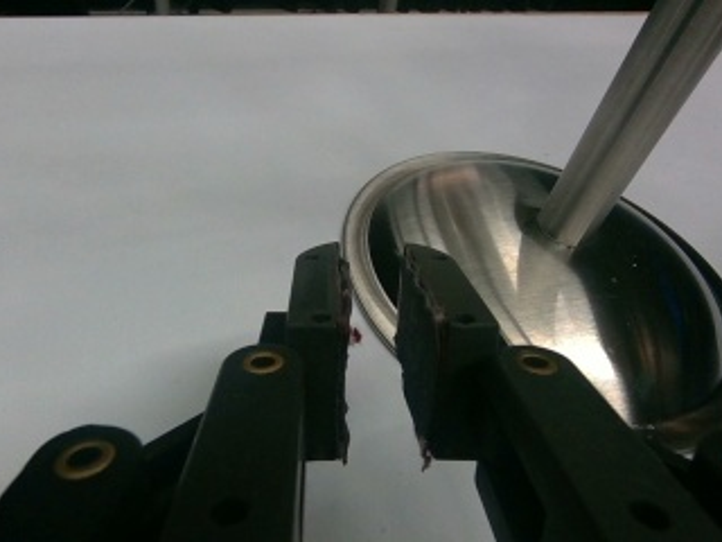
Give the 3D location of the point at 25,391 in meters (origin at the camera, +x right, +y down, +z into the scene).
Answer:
(-0.087, 0.031, 0.120)

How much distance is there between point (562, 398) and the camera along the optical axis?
0.063m

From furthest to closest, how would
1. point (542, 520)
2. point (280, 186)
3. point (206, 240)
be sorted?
1. point (280, 186)
2. point (206, 240)
3. point (542, 520)

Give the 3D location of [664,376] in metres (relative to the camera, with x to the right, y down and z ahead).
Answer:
(0.094, 0.033, 0.158)

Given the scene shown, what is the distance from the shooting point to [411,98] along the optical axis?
0.896ft

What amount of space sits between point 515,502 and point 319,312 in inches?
1.49

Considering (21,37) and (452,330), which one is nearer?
(452,330)

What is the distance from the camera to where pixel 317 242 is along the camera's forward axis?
0.584ft

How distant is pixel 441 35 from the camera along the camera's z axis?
35.0 centimetres

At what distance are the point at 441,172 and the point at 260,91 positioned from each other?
0.106m

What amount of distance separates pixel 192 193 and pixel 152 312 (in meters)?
0.060

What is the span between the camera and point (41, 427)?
11.4cm

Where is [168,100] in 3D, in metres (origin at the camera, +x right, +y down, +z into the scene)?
(-0.094, -0.083, 0.231)

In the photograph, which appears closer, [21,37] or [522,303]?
[522,303]

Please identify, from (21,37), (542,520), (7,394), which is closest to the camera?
(542,520)

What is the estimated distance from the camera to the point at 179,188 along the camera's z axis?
18.7 centimetres

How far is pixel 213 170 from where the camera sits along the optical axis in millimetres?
198

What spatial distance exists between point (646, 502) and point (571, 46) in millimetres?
400

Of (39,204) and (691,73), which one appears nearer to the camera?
(691,73)

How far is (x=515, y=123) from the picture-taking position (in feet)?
0.888

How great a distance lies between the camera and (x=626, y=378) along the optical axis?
0.156 metres

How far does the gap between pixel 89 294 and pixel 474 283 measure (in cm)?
12.9

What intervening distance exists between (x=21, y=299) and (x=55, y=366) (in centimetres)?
2.9
